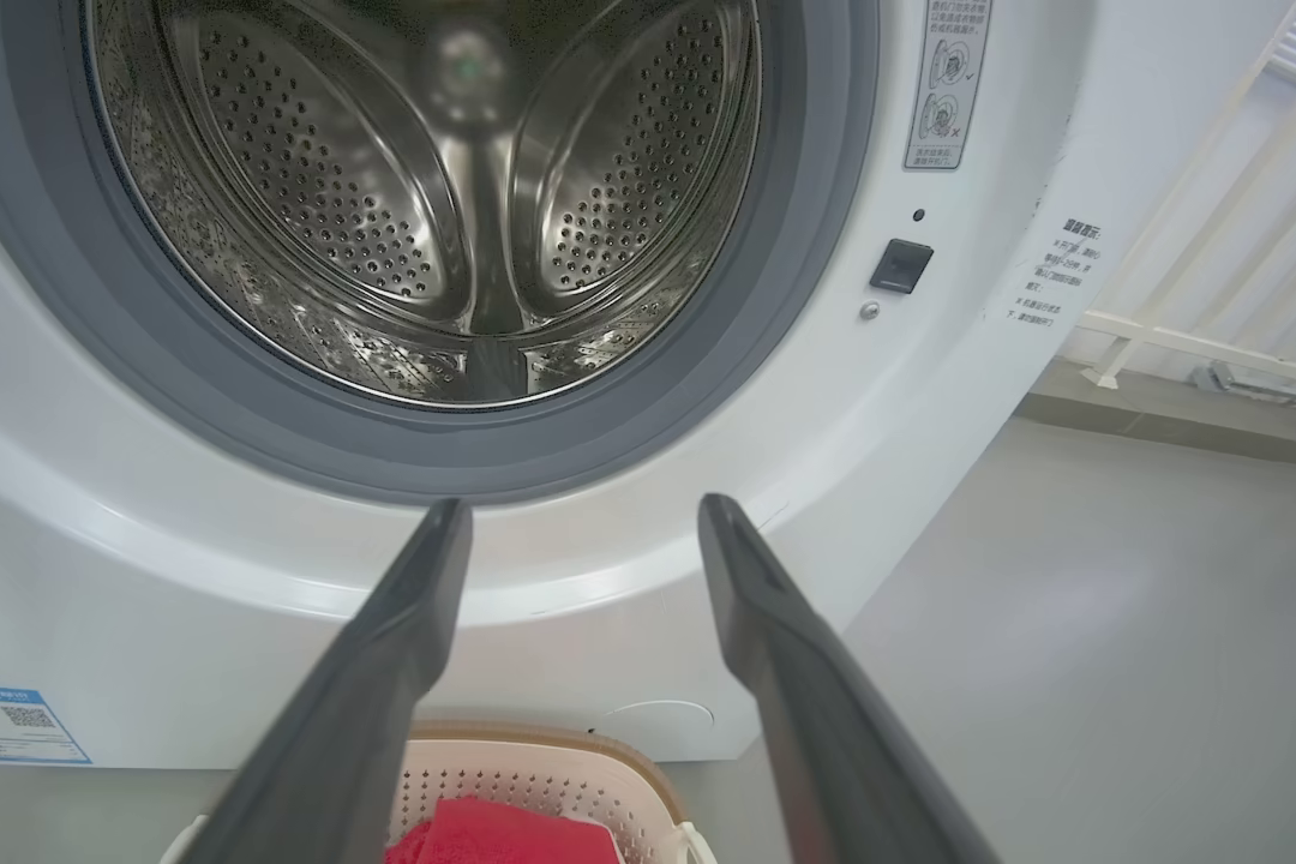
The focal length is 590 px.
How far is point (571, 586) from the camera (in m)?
0.34
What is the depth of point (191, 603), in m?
0.30
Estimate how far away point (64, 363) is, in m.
0.23
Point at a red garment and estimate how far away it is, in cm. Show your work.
Position in the image: (479, 832)
Edges: (412, 831), (607, 831)
Span in the image = 607 - 412 = 195 px
Actual span ≈ 11.8 cm
Distance = focal length × actual span / span in the image = 590 × 11.8 / 195 = 35.7 cm
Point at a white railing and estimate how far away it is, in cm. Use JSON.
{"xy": [1236, 322], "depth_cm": 131.8}
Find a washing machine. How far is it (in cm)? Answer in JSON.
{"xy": [148, 274], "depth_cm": 25.0}
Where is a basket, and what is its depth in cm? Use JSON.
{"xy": [553, 772], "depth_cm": 37.4}
